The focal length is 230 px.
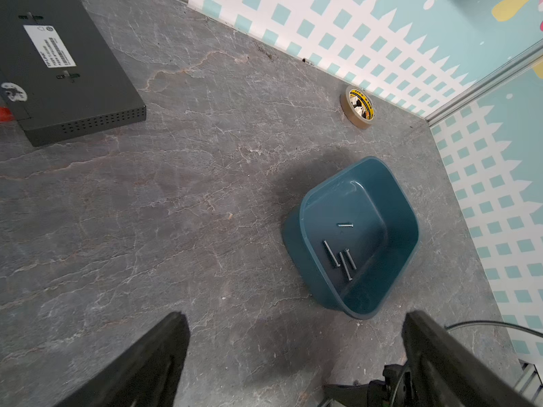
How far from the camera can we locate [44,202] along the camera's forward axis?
218mm

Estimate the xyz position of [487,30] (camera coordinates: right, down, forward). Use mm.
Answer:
(531, -398, 496)

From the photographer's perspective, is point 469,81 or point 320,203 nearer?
point 320,203

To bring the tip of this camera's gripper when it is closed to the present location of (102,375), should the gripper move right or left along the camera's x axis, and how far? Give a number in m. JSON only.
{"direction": "left", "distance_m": 0.056}

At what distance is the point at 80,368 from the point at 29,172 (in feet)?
0.529

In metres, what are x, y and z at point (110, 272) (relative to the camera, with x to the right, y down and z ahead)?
(-0.144, 0.058, 0.222)

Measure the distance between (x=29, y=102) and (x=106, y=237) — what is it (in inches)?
4.91

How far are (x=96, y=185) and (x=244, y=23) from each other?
38.6 centimetres

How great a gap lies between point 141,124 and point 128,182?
71 mm

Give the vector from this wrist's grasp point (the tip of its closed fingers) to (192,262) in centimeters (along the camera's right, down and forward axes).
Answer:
(-9.3, 1.1, 15.9)

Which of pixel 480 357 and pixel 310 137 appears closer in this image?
pixel 310 137

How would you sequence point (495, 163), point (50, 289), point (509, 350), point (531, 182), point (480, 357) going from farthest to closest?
point (495, 163) > point (531, 182) > point (509, 350) > point (480, 357) > point (50, 289)

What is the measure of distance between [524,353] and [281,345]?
76.1 centimetres

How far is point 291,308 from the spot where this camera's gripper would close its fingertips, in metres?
0.207

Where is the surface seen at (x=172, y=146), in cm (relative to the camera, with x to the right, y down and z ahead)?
(-11.8, -6.5, 28.6)

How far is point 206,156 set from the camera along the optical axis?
0.302m

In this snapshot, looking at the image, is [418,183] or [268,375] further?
[418,183]

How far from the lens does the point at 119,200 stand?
24.3 centimetres

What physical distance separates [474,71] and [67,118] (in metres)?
0.922

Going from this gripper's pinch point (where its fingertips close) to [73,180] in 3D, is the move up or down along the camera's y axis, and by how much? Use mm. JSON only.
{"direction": "up", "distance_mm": 69}

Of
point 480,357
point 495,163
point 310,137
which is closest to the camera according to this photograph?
point 310,137

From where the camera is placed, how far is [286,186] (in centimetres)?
34.8

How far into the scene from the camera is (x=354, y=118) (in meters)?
0.485

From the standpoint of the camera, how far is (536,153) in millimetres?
542

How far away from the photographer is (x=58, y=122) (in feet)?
0.717

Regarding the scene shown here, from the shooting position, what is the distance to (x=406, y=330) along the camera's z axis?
0.089m

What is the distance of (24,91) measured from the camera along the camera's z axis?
214mm
